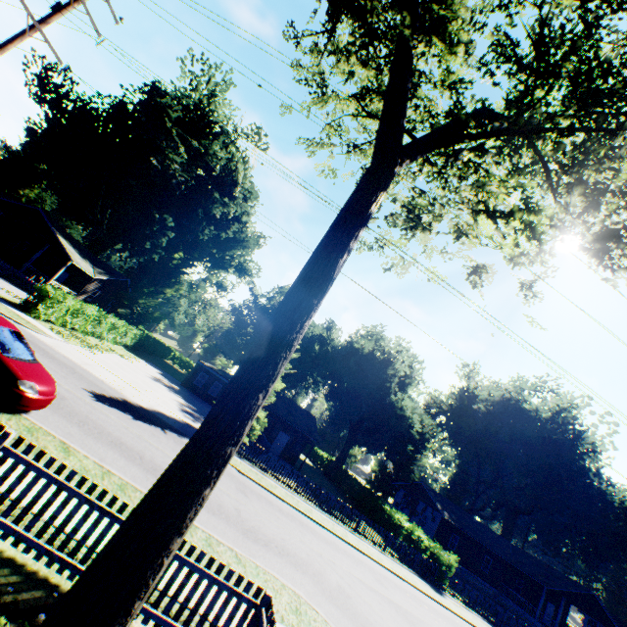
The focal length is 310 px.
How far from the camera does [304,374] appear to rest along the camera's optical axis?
53344mm

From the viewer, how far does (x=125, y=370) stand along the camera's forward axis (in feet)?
77.2

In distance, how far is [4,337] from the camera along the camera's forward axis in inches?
331

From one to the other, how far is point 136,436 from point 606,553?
73.4 meters

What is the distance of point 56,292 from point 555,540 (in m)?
78.9

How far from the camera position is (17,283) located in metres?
29.3

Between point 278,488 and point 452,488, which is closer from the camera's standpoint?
point 278,488

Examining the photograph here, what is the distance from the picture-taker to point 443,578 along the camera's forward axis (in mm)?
21859

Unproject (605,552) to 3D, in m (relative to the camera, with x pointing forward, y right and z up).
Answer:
(50.09, 46.73, -38.12)

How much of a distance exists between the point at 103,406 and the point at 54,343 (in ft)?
24.3

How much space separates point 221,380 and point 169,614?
33577 mm

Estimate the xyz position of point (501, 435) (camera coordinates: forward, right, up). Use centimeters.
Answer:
(6028, 3607, -2345)

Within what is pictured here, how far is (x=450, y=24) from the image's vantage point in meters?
8.84

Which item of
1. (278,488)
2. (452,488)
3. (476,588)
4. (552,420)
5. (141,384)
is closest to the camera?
(278,488)

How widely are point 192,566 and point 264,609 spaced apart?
1390mm

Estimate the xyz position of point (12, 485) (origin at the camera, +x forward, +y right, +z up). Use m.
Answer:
(4.88, -4.69, -2.68)

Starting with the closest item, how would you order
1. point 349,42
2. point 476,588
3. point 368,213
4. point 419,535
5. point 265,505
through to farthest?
point 368,213 < point 349,42 < point 265,505 < point 419,535 < point 476,588

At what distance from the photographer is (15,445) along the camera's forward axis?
4.99m

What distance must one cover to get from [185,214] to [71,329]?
974 inches

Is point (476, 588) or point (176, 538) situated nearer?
point (176, 538)

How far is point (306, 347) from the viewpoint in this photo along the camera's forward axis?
168 feet

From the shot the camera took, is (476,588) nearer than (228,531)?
No

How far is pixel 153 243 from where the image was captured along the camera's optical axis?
38.9m
